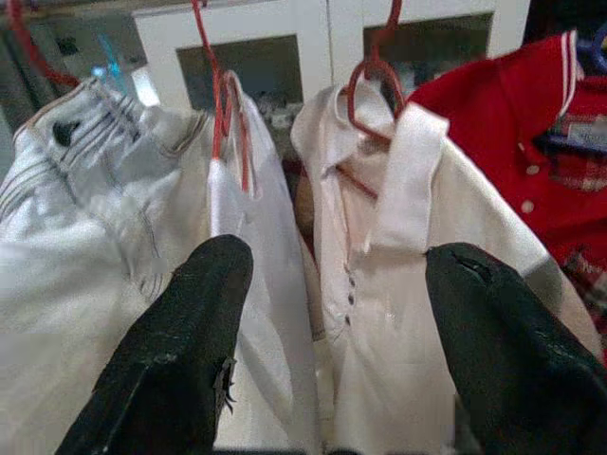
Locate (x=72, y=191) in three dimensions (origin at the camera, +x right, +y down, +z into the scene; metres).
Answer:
(-0.159, -0.025, 0.260)

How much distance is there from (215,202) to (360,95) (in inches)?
7.30

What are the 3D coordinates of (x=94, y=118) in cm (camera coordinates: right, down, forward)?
(-15.3, -7.8, 27.5)

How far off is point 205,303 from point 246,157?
275 mm

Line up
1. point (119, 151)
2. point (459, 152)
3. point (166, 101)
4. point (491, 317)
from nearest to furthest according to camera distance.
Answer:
point (491, 317) < point (459, 152) < point (119, 151) < point (166, 101)

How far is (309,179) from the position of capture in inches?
16.70

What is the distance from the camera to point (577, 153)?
332 mm

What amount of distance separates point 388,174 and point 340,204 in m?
0.135

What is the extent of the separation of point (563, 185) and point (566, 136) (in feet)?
0.153

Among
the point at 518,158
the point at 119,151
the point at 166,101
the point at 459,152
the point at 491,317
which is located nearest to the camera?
the point at 491,317

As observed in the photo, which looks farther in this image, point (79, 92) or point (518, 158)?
point (518, 158)

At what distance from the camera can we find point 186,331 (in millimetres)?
64

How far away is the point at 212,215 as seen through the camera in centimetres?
19.7

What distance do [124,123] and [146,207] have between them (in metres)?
0.067

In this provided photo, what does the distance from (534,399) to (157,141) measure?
331 mm

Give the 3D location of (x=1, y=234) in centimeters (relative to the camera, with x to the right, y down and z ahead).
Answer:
(-18.4, 0.4, 23.1)

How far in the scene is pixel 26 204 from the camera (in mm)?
238

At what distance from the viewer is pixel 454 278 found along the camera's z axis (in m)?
0.088

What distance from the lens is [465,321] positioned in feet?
0.269

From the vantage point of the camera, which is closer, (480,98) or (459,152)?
(459,152)

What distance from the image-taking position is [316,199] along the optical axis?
410 mm

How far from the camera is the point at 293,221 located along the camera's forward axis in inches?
18.62

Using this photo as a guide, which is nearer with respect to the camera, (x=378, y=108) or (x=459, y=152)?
(x=459, y=152)
